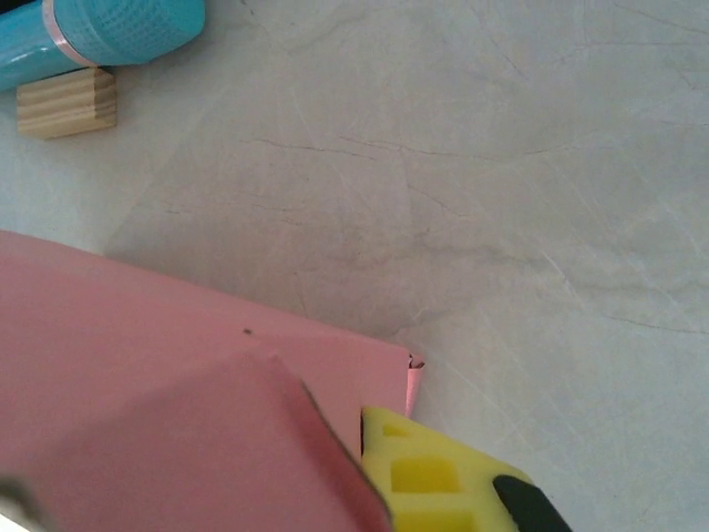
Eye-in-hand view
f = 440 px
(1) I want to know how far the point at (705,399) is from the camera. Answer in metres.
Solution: It's about 0.158m away.
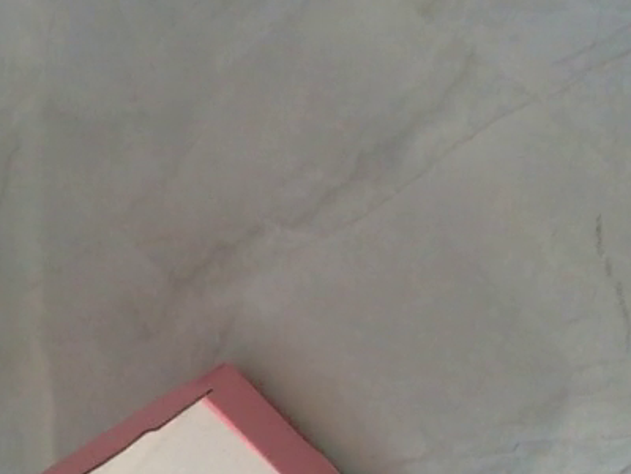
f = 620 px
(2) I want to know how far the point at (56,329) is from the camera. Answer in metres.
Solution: It's about 0.311m away.
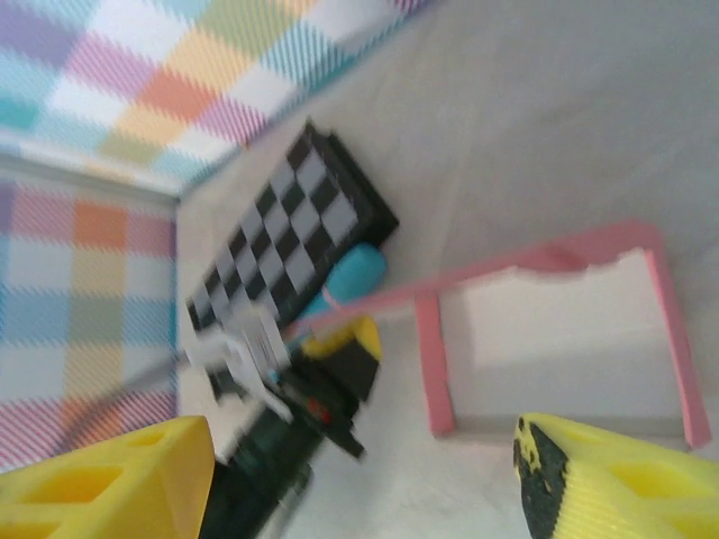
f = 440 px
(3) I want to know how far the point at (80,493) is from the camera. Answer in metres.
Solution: It's about 0.072m away.
